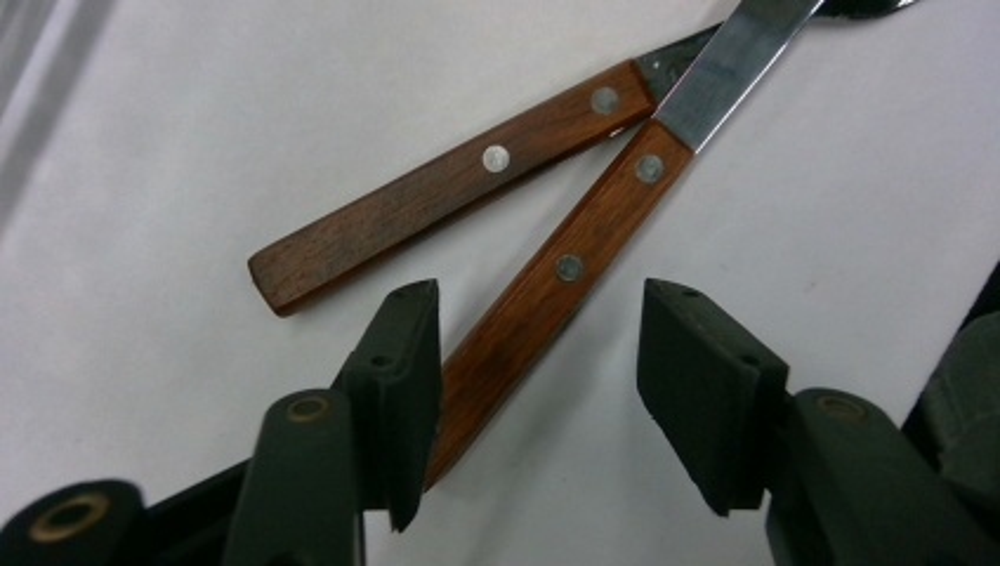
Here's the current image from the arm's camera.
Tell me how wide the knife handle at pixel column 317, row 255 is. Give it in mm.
About 13 millimetres across.
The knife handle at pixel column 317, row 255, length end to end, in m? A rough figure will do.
It measures roughly 0.10 metres.
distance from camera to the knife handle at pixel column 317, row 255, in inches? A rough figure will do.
Maybe 5 inches.
